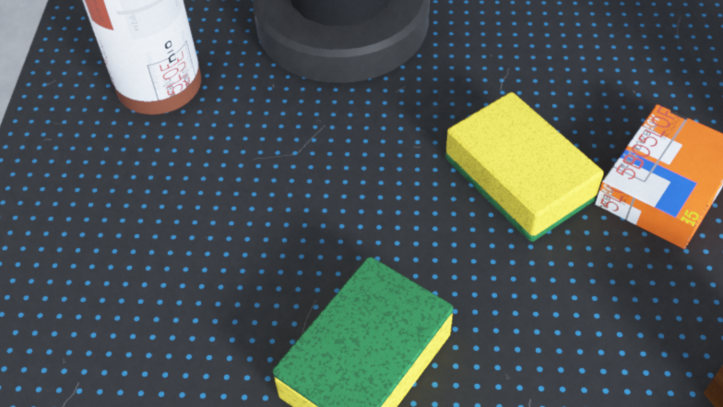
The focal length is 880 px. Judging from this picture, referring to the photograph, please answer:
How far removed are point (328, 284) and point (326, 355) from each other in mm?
77

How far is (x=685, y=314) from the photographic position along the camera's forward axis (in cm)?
56.0

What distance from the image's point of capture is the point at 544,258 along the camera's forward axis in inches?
23.11

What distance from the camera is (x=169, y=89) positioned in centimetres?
65.7

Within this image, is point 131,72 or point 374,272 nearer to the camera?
point 374,272

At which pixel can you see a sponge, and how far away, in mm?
[523, 165], 593 mm

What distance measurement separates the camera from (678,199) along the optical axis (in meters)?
0.58

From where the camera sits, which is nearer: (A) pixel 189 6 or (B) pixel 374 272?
(B) pixel 374 272

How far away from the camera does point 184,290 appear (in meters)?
0.58

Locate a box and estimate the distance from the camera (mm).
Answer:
[669, 175], 591 mm

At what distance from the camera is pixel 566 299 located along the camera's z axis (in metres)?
0.57

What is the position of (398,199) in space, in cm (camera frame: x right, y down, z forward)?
(2.6, -0.3, 61.9)

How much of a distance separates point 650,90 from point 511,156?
15.0 centimetres

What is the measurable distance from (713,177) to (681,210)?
3.7 centimetres

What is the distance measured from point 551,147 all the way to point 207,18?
311mm

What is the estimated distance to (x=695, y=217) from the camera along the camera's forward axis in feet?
1.87

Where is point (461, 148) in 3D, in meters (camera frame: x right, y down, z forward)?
(0.069, -0.038, 0.610)

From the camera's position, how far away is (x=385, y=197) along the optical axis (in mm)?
621
